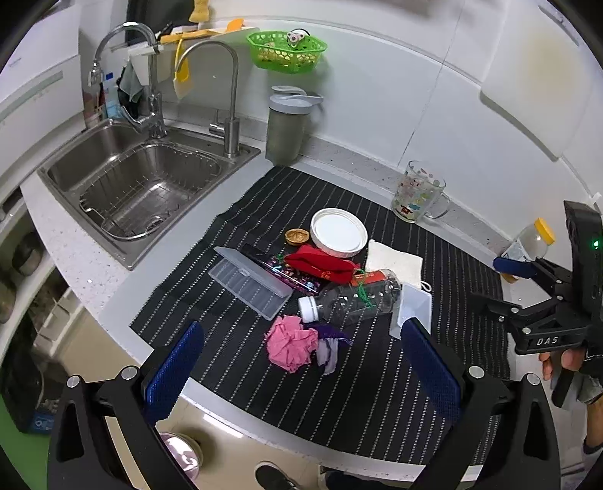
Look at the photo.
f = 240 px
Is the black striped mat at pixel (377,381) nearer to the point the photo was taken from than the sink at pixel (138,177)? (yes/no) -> yes
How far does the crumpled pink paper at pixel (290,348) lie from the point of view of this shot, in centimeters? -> 23.6 centimetres
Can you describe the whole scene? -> A curved white kitchen counter holds a metal sink with taps and a dark mat covered with mixed items such as a bottle, cloths and containers. Kitchenware stands along the white tiled wall behind it. Gripper jaws reach in from the bottom, and another device with a hand near it is at the right.
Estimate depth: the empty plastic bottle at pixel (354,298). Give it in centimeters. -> 26.4 centimetres
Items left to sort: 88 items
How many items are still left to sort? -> 88 items
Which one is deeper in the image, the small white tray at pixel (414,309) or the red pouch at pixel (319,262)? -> the small white tray
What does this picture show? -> It shows a kitchen counter with a sink and a pile of assorted small items on a mat, with gripper jaws in the foreground.
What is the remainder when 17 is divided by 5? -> The remainder is 2.
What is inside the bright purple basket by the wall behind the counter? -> The basket by the wall is green, not purple, and it holds a small black and white object.
